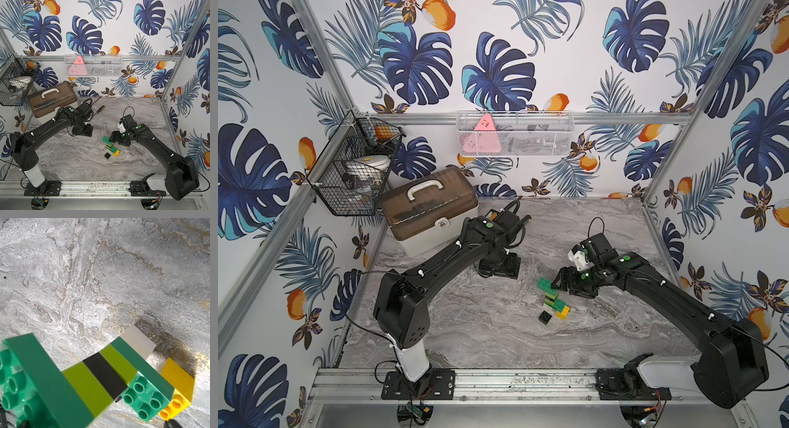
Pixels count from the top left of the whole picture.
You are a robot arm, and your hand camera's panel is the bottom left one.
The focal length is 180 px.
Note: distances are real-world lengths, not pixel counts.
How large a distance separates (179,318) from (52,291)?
16.4 centimetres

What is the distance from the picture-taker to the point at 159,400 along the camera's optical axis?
129mm

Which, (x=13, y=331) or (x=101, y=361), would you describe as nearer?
(x=101, y=361)

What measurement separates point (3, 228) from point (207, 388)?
1.063ft

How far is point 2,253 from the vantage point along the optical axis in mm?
282

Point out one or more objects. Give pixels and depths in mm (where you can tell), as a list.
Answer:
- yellow brick (178, 384)
- long dark-green brick (45, 381): 89 mm

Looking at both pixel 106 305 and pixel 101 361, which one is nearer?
pixel 101 361

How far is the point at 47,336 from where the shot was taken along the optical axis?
27.3cm

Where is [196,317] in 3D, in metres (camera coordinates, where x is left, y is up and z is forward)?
(-0.084, 0.005, 0.171)

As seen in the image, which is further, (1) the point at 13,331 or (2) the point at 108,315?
(1) the point at 13,331

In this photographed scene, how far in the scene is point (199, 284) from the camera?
16.4cm

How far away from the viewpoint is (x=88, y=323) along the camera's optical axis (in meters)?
0.232

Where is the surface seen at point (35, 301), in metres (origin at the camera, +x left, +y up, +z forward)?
(0.103, 0.030, 0.270)

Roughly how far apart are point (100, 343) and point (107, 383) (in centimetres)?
11.3

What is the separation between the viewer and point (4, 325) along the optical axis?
1.052 ft

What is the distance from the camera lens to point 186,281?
0.554ft

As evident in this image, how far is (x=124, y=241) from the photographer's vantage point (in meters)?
0.188

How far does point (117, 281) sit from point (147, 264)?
3.5cm
